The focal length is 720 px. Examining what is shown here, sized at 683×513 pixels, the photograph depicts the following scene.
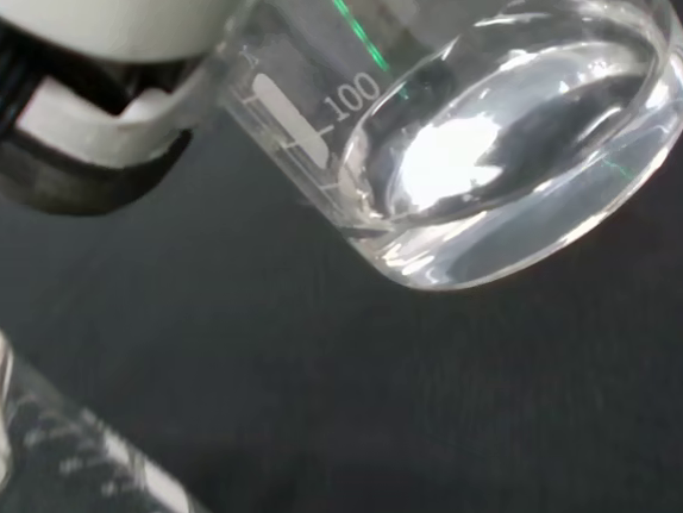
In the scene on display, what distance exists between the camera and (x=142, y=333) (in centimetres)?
36.2

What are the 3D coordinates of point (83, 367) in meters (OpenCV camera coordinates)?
(-0.130, 0.056, 0.368)

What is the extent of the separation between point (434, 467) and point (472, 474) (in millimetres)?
13

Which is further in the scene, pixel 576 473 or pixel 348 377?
pixel 348 377

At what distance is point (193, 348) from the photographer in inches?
13.08

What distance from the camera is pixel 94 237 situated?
0.477 metres

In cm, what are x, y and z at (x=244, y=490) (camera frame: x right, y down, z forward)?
(-3.4, 8.2, 25.4)

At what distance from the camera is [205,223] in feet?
1.359

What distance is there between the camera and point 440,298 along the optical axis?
272mm

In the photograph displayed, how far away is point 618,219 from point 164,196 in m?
0.299

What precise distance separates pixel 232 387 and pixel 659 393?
164mm

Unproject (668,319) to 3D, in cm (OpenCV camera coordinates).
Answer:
(9.7, 1.9, 21.9)

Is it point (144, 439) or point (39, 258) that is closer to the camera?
point (144, 439)

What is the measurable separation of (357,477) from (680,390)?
0.099m

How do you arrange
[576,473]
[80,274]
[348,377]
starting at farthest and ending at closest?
[80,274] → [348,377] → [576,473]

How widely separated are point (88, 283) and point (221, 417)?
0.183 metres

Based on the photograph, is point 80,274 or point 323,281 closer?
point 323,281

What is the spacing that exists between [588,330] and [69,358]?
26.8 centimetres

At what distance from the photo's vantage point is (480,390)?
0.234 m

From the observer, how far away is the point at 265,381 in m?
0.290

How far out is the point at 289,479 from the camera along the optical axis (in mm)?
247

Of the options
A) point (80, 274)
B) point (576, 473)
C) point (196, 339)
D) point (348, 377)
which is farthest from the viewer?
point (80, 274)

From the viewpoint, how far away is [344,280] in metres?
0.311
